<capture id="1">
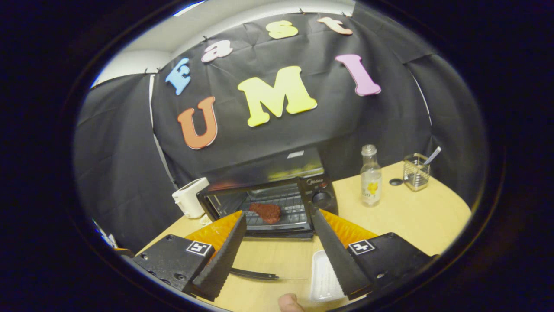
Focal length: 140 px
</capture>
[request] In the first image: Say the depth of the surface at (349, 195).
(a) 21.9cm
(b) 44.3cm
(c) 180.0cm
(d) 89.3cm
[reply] (b) 44.3cm
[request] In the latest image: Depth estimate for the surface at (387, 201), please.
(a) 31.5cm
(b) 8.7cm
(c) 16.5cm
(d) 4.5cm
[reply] (a) 31.5cm
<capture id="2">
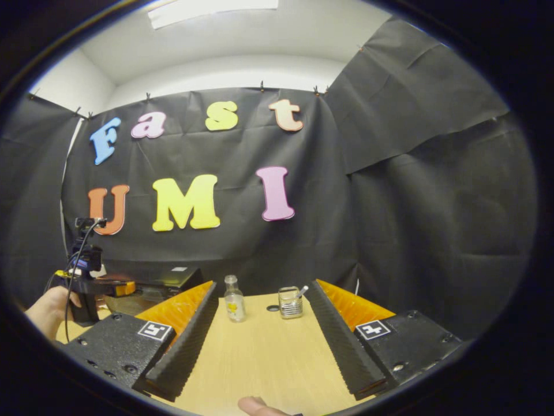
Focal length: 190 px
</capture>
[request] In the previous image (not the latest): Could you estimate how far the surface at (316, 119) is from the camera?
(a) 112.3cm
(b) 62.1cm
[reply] (b) 62.1cm
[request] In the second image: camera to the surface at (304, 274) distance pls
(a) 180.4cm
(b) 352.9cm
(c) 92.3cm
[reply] (c) 92.3cm
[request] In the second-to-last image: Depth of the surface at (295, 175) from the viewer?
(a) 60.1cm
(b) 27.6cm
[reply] (b) 27.6cm
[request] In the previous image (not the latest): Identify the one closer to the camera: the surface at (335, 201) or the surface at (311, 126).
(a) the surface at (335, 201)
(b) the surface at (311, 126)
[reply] (a) the surface at (335, 201)
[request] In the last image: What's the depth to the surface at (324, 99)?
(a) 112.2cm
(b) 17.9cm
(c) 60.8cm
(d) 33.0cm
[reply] (a) 112.2cm
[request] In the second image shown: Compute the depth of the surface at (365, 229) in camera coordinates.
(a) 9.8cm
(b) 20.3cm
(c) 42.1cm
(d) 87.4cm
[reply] (d) 87.4cm
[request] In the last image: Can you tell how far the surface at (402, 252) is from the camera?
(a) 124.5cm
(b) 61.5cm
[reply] (b) 61.5cm
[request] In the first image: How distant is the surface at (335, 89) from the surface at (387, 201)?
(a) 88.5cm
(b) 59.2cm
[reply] (b) 59.2cm
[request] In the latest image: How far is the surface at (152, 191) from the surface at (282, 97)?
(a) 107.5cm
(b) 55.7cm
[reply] (a) 107.5cm
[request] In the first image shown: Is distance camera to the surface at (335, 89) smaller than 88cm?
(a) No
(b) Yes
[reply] (b) Yes
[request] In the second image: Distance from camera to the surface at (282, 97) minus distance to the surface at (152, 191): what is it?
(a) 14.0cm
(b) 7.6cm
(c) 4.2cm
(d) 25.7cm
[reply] (d) 25.7cm
